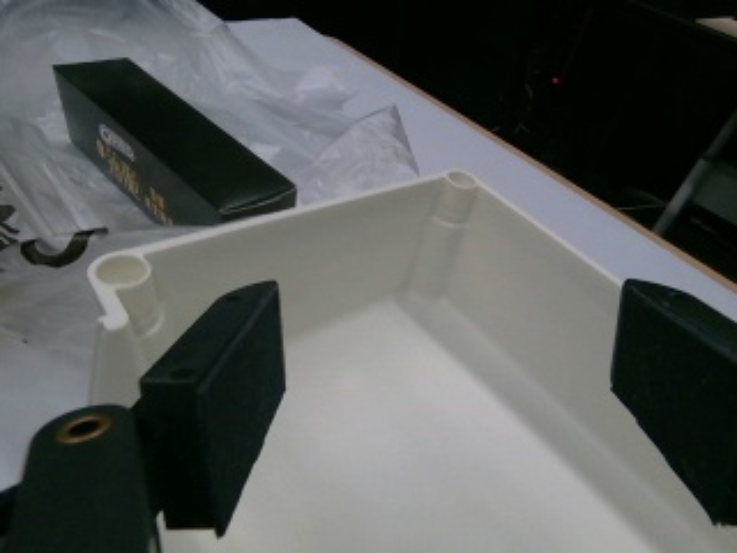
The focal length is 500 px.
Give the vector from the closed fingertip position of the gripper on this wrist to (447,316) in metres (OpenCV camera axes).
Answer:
(0.032, 0.018, 0.192)

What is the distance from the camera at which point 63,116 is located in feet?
1.217

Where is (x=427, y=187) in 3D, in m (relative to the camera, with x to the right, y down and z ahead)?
(0.032, -0.047, 0.265)

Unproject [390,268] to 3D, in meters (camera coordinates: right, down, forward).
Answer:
(0.013, -0.005, 0.288)

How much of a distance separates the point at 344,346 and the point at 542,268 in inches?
4.41

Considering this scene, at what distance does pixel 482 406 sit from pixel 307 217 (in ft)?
0.433

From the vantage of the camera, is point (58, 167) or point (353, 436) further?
point (58, 167)

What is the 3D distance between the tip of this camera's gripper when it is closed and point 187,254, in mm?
120

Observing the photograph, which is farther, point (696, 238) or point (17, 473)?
point (696, 238)

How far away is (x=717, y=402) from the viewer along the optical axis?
68 millimetres

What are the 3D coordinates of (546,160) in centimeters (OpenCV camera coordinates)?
(74.9, -48.7, 204.4)

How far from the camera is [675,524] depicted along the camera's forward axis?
22.3 centimetres

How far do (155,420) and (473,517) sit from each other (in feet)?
0.603

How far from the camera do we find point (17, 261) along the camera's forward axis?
0.633 feet

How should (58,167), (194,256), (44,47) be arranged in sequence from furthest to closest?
(44,47) > (58,167) > (194,256)

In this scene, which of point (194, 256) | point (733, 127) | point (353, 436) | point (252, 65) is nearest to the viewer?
point (194, 256)

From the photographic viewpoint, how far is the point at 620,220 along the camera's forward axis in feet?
1.512

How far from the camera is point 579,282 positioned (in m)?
0.239

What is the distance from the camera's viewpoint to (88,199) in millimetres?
307

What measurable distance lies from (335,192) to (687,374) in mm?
237

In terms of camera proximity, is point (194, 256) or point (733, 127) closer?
point (194, 256)

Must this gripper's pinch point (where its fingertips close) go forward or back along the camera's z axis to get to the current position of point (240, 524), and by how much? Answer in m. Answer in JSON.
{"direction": "forward", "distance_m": 0.085}

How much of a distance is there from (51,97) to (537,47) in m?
1.964

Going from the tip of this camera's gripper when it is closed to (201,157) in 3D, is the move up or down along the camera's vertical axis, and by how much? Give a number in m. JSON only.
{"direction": "up", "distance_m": 0.072}

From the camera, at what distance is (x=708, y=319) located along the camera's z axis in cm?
7.6

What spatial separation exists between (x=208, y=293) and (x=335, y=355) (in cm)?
8.0

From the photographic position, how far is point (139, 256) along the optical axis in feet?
0.599
